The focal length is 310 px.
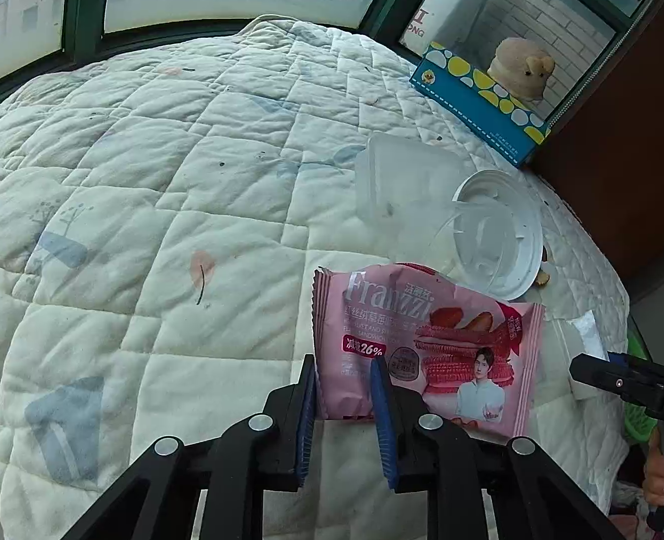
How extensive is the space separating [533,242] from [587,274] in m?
0.211

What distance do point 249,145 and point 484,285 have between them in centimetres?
19.5

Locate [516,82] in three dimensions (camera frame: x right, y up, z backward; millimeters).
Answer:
(249, 264, -313)

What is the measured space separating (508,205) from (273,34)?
393 millimetres

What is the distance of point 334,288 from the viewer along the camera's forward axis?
119mm

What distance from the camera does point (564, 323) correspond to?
0.221m

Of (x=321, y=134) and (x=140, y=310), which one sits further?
(x=321, y=134)

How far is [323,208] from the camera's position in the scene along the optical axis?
192 mm

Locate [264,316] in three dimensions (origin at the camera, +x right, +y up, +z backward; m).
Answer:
(-0.031, -0.021, -0.139)

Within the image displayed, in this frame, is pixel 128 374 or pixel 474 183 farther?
pixel 474 183

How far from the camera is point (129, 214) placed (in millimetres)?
139

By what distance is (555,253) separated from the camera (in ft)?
0.969

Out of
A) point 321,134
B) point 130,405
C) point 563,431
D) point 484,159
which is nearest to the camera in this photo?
point 130,405

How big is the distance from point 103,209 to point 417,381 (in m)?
0.182

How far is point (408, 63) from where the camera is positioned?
0.475 metres

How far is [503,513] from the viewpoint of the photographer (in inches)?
1.90

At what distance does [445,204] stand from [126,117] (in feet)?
0.803

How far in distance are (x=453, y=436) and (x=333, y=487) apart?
0.068 m

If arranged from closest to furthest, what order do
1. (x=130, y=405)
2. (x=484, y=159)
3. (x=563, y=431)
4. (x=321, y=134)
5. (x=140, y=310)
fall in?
(x=130, y=405) < (x=140, y=310) < (x=563, y=431) < (x=321, y=134) < (x=484, y=159)

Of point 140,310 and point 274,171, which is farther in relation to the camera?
point 274,171

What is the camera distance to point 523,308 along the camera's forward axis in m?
0.145

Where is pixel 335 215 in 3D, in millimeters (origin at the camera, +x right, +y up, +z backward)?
(2, 34, -192)

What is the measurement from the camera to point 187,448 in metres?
0.066
